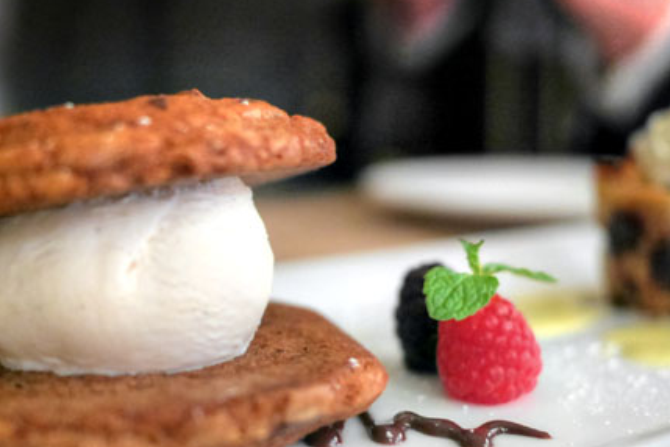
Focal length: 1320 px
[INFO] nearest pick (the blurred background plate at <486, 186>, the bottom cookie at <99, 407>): The bottom cookie.
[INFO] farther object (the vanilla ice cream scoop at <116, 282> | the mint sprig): The mint sprig.
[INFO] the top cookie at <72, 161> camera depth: 0.229m.
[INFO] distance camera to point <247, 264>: 0.262m.
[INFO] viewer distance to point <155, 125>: 0.235m.
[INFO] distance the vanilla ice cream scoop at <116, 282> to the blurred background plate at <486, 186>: 0.401m.
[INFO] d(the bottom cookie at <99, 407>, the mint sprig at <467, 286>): 0.099m.
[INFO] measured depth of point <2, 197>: 0.231m.
